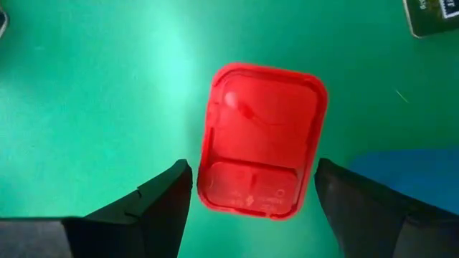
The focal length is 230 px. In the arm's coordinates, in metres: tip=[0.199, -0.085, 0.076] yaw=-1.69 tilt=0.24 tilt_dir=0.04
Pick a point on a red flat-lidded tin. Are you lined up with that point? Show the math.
Red flat-lidded tin: at (262, 140)
Spot straight below the gripper: (253, 171)
Gap right in the image ≈ 0.003 m
Gap up in the image ≈ 0.015 m
Image right, in the arm's axes = (cos(yaw), sin(yaw)) = (cos(-1.69), sin(-1.69)) = (-0.119, -0.993)
Image up, in the arm's axes = (-sin(yaw), cos(yaw)) = (0.993, -0.119)
Move = gap right * image right + gap up * image up = 0.003 * (-0.119, -0.993) + 0.015 * (0.993, -0.119) = (0.015, -0.005) m
New position = tip + move = (0.199, -0.085) + (0.015, -0.005) = (0.214, -0.090) m
Distance to move = sqrt(0.015^2 + (-0.005)^2) = 0.016 m
Lined up (within 0.02 m)? 0.016 < 0.02, so yes
